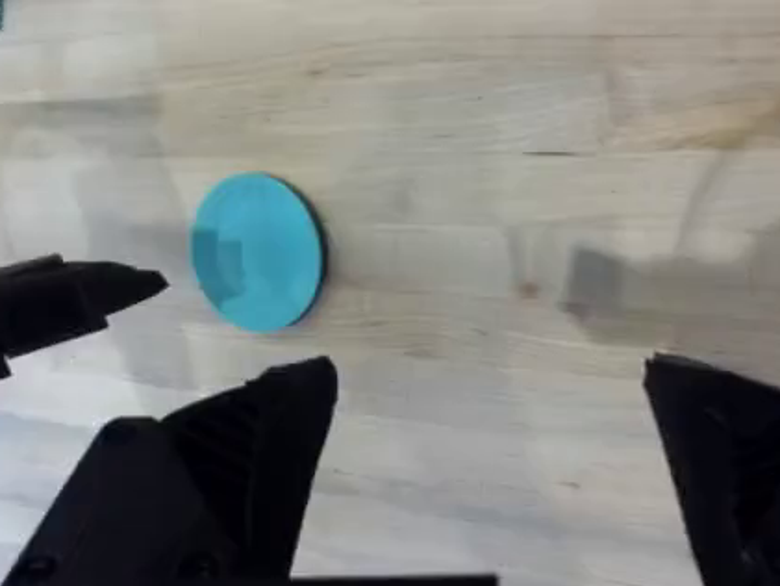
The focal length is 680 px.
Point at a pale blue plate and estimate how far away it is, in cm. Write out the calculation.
Pixel: (258, 249)
Endpoints: (233, 179), (282, 327)
Size in the image = sqrt((282 - 233)^2 + (327 - 179)^2) = 156 px
Real size: about 11.3 cm
Distance from the camera = focal length * real size / size in the image = 680 * 11.3 / 156 = 49.3 cm
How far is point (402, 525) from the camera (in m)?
0.50
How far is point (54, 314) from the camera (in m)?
0.38
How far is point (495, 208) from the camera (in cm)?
43.0
